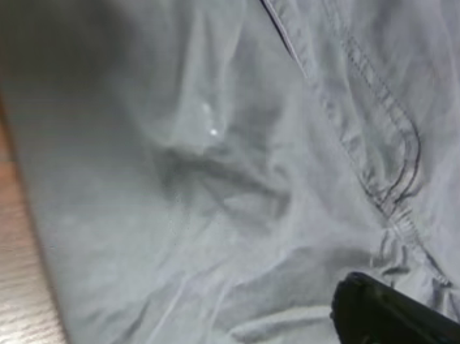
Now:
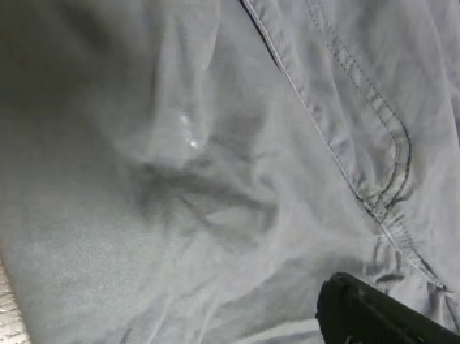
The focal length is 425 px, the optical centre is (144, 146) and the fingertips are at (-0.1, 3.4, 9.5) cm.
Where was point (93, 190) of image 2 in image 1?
[120, 169]
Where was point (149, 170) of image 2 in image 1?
[171, 154]
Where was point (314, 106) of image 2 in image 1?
[328, 102]
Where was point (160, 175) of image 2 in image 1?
[182, 159]
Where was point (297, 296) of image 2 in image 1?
[306, 283]
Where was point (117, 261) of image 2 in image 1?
[141, 236]
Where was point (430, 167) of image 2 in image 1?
[438, 165]
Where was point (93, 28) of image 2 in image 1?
[126, 19]
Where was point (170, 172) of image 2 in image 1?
[191, 158]
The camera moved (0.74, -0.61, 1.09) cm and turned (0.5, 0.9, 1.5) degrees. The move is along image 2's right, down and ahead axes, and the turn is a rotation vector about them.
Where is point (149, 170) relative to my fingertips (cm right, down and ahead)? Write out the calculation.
Same point in image 1: (171, 154)
Lens distortion: small
Without the rotation = (171, 154) rotated by (-0.5, -0.9, -1.5) degrees = (165, 157)
Disparity in x = 165 - 149 = 16 px
Pixels from centre = 165 - 144 = 21 px
Depth = (focal length * move right - pixels from centre * move ahead) / disparity = (425 * 0.74 - 21 * 1.09) / 16 = (314.5 - 22.89) / 16 = 291.61 / 16 = 18.2 cm
Right of the camera = (x - centre x) * depth / focal length = (149 - 144) * 18.2 / 425 = 0.2 cm
Down from the camera = (y - centre y) * depth / focal length = (170 - 146) * 18.2 / 425 = 1.0 cm
Offset = (right, down, depth) - fingertips = (0.2, 1.0, 18.2) - (-0.1, 3.4, 9.5) = (0.3, -2.4, 8.7) cm
Between the fingers? no
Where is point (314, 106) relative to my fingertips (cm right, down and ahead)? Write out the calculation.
Same point in image 1: (328, 102)
Lens distortion: small
Without the rotation = (328, 102) rotated by (-0.5, -0.9, -1.5) degrees = (319, 101)
Disparity in x = 319 - 314 = 5 px, too small to triangulate
Depth ~ 23.3 cm
Right of the camera = (x - centre x) * depth / focal length = (314 - 144) * 23.3 / 425 = 9.3 cm
Down from the camera = (y - centre y) * depth / focal length = (106 - 146) * 23.3 / 425 = -2.2 cm
Offset = (right, down, depth) - fingertips = (9.3, -2.2, 23.3) - (-0.1, 3.4, 9.5) = (9.4, -5.6, 13.8) cm
Between the fingers? no
